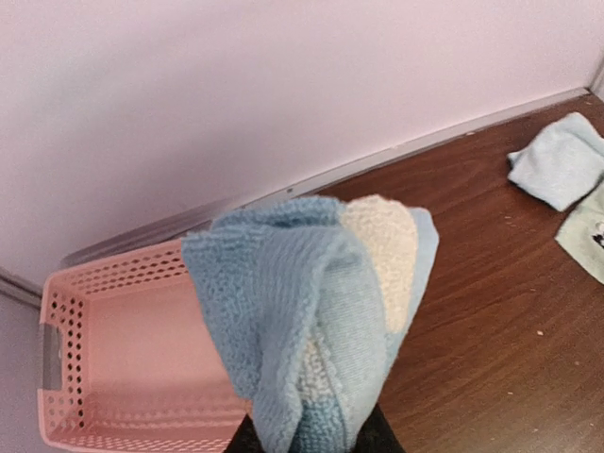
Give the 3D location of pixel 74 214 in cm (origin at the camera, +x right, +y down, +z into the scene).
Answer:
(-29.1, -2.6, 31.8)

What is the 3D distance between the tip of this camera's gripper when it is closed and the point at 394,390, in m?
0.240

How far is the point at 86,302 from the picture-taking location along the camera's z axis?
354 mm

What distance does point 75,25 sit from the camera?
0.546ft

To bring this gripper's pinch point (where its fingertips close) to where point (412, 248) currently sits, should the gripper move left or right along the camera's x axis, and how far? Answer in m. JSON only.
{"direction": "right", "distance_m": 0.024}

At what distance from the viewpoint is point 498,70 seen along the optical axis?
38.2cm

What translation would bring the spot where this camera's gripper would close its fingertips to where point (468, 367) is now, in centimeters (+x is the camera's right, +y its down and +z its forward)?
(16.7, 8.6, 19.6)

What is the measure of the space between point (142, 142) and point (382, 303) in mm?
316

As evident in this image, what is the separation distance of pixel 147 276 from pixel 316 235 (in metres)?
0.356

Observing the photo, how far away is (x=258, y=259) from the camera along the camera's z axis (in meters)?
0.068

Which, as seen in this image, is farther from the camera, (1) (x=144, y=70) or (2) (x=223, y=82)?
(2) (x=223, y=82)

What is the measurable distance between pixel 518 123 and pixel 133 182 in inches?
22.77

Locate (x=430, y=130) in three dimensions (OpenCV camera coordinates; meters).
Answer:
(0.185, -0.162, 0.446)

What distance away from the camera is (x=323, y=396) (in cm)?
5.7

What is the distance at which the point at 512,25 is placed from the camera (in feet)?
1.032

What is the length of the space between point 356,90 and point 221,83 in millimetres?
156

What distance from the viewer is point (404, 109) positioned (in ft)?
1.289

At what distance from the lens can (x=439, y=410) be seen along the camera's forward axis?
27.4 centimetres

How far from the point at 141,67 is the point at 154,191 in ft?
0.523

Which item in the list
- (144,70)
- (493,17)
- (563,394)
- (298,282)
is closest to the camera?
(298,282)

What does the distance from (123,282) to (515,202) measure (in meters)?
0.528

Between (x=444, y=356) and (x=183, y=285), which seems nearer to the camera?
(x=444, y=356)

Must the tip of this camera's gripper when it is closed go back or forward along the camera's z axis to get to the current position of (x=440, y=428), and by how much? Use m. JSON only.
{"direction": "forward", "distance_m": 0.172}

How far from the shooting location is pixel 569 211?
34.9cm

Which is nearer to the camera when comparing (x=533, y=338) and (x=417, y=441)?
(x=417, y=441)

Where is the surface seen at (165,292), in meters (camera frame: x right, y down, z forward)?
(-0.180, 0.070, 0.365)

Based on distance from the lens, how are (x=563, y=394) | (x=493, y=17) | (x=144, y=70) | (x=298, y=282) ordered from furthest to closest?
(x=493, y=17)
(x=563, y=394)
(x=144, y=70)
(x=298, y=282)
